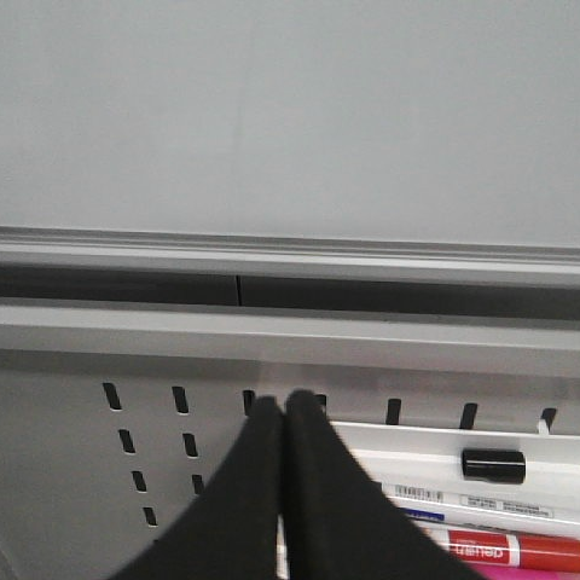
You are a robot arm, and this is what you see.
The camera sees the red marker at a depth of 0.284 m.
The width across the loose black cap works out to 0.018 m.
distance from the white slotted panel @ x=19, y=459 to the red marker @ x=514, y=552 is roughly 0.307 m
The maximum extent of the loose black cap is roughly 0.032 m.
